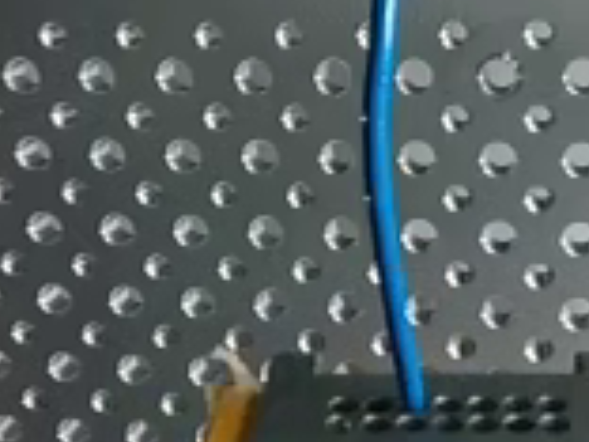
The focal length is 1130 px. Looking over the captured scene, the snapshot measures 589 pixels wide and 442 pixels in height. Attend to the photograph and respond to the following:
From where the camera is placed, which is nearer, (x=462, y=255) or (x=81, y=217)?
(x=462, y=255)

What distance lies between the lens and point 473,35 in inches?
10.46

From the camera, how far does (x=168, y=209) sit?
0.299 meters

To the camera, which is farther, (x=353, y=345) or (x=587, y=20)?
(x=353, y=345)

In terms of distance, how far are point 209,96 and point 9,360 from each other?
9.8cm

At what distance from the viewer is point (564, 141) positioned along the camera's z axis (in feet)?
0.877

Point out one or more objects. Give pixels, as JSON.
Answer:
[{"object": "blue cable", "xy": [387, 81]}]

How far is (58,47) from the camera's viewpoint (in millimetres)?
293

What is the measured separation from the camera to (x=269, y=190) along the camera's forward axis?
290 mm

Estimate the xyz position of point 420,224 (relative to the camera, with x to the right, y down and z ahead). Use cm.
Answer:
(3.2, 0.1, 28.3)

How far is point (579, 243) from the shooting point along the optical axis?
0.901 feet

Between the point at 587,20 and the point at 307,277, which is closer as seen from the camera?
the point at 587,20

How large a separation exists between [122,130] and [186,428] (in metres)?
0.084

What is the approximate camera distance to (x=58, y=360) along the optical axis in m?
0.322

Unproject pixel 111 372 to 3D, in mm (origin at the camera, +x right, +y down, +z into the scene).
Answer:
(-50, 41, 318)

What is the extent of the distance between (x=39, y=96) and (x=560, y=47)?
131 millimetres

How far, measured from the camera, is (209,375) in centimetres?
31.1

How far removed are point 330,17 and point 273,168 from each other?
0.041 meters
